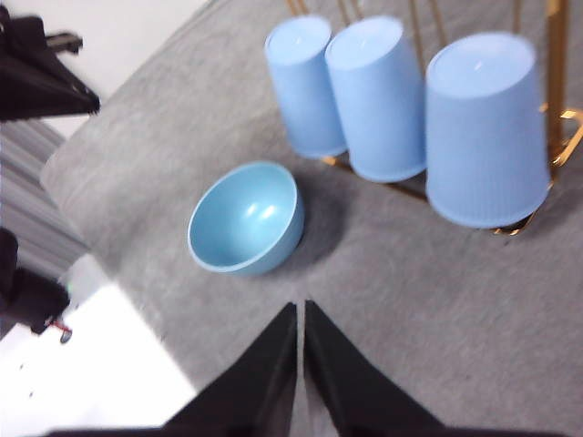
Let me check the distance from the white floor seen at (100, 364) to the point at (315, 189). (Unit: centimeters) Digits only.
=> 29.7
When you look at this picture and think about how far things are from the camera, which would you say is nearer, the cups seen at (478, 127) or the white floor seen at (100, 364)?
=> cups
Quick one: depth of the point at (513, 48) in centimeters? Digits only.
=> 23.1
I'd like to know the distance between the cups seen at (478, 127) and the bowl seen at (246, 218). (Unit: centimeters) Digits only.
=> 26.0
